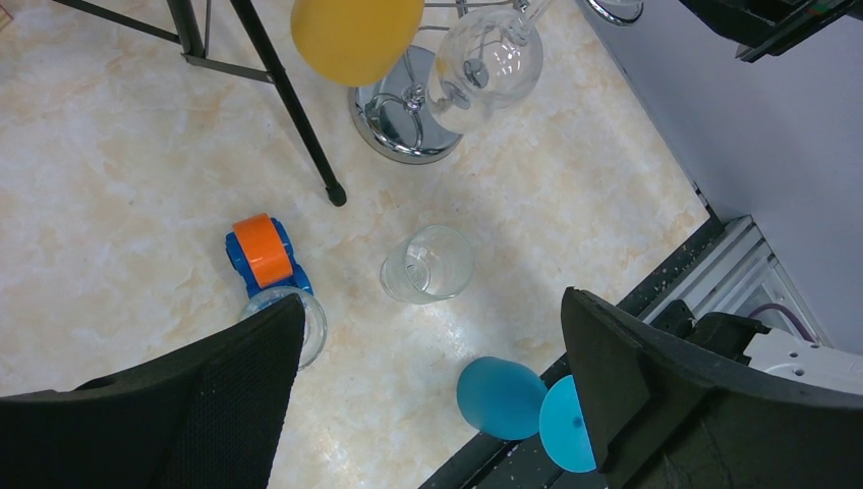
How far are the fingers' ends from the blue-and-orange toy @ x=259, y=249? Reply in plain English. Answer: 27.6 cm.
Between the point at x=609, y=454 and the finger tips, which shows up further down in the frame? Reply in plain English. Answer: The point at x=609, y=454 is further down in the frame.
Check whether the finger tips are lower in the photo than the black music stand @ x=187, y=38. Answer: Yep.
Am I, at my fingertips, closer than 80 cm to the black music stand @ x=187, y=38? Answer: yep
